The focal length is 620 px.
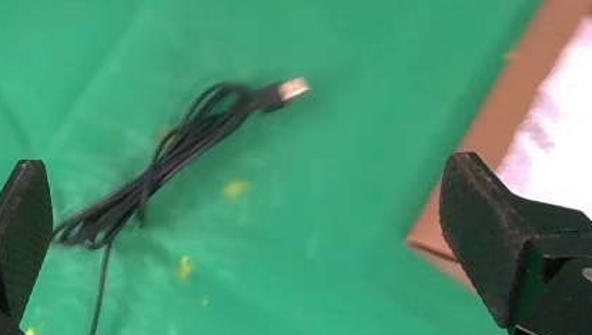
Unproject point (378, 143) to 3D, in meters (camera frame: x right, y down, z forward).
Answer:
(0.055, -0.017, 0.440)

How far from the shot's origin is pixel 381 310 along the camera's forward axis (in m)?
0.458

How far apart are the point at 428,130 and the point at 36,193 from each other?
0.363m

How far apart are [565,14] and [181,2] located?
0.287m

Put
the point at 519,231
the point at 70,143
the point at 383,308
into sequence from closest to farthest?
1. the point at 519,231
2. the point at 70,143
3. the point at 383,308

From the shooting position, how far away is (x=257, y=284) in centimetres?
41.0

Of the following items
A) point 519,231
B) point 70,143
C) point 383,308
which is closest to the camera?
point 519,231

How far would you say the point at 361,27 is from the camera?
0.423 m

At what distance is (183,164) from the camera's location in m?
0.374

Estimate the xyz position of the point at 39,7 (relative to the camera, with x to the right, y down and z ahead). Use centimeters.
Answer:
(-14.2, -8.9, 32.5)

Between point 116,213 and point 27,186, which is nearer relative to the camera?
point 27,186

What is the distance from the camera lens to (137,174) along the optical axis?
0.364 meters

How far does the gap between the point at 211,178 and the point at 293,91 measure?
7.6 centimetres

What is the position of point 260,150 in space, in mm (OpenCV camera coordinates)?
(-24, -11, 399)

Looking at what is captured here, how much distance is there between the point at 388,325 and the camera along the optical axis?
18.19 inches

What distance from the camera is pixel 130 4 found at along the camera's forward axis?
1.143ft

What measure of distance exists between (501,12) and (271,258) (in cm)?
24.8

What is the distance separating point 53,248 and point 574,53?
1.353 ft

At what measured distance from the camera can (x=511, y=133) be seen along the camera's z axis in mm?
460

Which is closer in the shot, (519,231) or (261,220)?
(519,231)

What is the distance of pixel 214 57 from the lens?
1.237 ft

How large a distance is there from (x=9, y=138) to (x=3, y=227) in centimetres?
24.0

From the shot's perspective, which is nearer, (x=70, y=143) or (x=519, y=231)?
(x=519, y=231)
